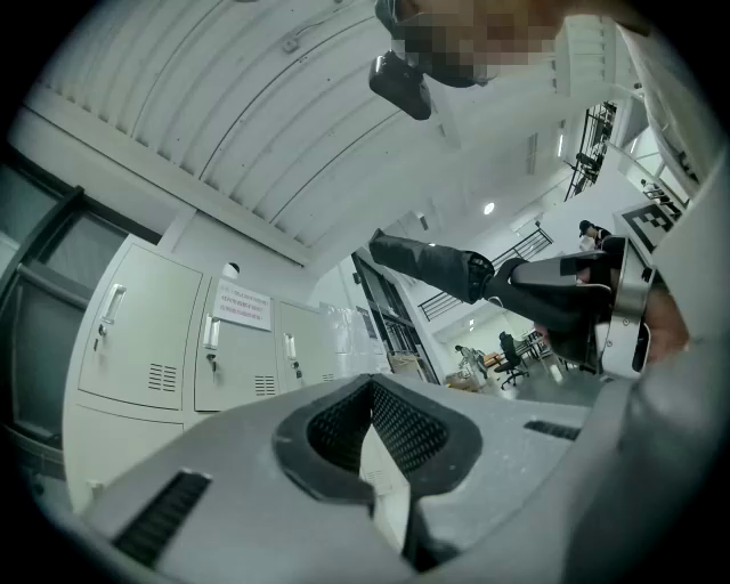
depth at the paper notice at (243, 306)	52.5 centimetres
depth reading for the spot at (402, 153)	121.8 centimetres
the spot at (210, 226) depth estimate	96.3 centimetres
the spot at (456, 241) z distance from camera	584.7 centimetres
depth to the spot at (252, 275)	112.3 centimetres
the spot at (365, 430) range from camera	9.3 centimetres
